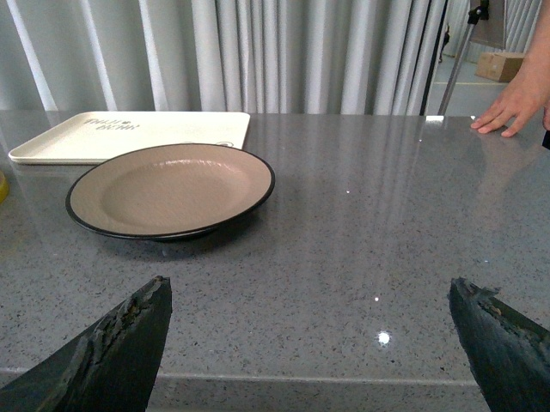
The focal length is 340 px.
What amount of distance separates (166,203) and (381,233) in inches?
9.77

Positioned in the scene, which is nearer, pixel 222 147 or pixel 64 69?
pixel 222 147

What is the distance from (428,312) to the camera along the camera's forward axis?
0.926 ft

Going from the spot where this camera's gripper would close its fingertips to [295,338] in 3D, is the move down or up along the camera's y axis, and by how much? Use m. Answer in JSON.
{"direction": "down", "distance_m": 0.075}

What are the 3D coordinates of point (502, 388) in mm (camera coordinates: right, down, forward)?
(54, 42, 80)

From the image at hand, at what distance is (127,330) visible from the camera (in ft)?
0.246

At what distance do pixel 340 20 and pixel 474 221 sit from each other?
0.547 meters

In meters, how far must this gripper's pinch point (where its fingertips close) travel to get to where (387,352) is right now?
0.185

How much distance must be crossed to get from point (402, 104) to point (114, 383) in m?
0.851

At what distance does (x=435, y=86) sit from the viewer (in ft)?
2.626

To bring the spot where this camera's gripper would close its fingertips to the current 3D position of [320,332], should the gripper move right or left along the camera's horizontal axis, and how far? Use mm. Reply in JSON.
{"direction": "right", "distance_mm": 28}

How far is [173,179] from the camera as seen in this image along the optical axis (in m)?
0.440

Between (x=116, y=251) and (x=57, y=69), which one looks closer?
(x=116, y=251)

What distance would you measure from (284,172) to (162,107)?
0.424 m

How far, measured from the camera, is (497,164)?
55.3cm

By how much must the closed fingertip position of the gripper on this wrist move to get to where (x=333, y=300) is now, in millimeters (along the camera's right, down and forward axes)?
(42, 55, 193)

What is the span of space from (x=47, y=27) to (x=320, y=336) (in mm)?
859

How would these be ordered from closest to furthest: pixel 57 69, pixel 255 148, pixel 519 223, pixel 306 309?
pixel 306 309 < pixel 519 223 < pixel 255 148 < pixel 57 69

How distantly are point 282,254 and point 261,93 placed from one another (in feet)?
1.764

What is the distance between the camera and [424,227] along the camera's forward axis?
1.289ft

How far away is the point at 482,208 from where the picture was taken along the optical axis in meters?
0.432

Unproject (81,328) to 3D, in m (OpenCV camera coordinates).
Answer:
(-0.152, 0.093, 0.267)

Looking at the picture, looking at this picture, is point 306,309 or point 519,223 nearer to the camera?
point 306,309

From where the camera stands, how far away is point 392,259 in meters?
0.342

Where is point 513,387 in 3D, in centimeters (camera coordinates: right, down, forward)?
(5.4, 4.0, 7.7)

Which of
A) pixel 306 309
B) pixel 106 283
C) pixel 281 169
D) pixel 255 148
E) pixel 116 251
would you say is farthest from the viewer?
pixel 255 148

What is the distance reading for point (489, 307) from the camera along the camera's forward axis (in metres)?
0.084
